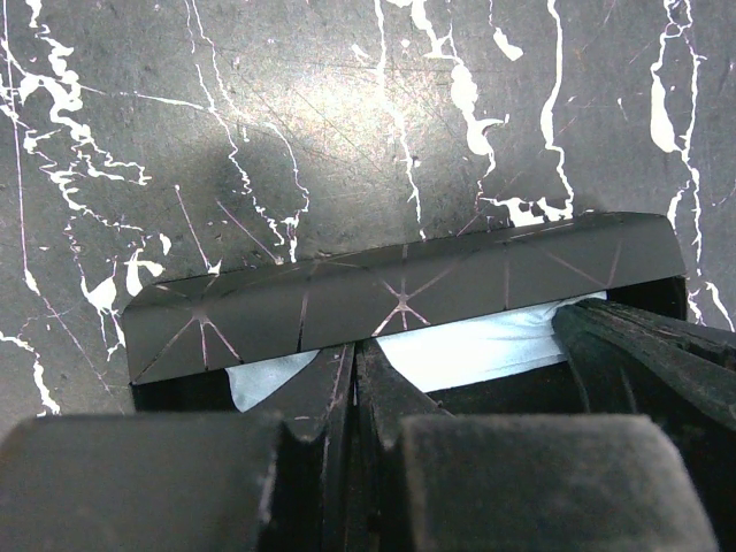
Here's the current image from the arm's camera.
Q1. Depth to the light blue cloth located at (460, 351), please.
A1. roughly 0.153 m

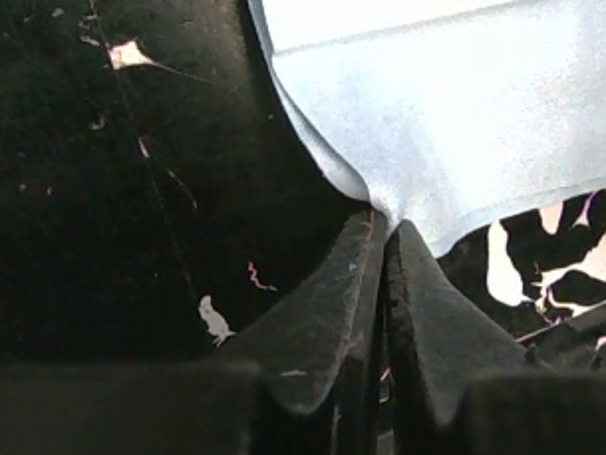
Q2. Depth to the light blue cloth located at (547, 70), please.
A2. roughly 0.160 m

